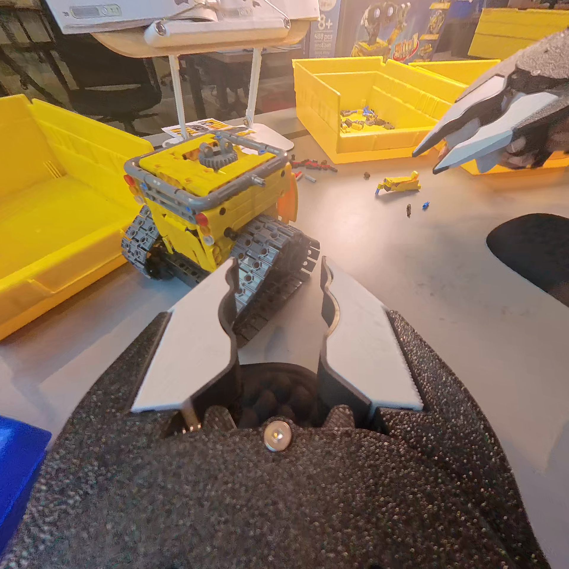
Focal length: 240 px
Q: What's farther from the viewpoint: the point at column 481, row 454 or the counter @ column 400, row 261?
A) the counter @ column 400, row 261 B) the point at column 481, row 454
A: A) the counter @ column 400, row 261
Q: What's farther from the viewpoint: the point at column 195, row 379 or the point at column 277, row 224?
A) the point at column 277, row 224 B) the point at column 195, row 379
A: A) the point at column 277, row 224
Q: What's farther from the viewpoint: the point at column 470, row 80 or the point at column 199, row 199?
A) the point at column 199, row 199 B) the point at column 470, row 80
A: B) the point at column 470, row 80
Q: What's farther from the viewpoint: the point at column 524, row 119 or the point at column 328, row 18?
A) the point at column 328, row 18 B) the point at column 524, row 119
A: A) the point at column 328, row 18
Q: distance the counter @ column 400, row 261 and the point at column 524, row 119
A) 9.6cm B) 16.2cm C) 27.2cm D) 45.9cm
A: B) 16.2cm
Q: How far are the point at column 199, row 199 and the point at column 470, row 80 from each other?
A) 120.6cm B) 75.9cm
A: B) 75.9cm
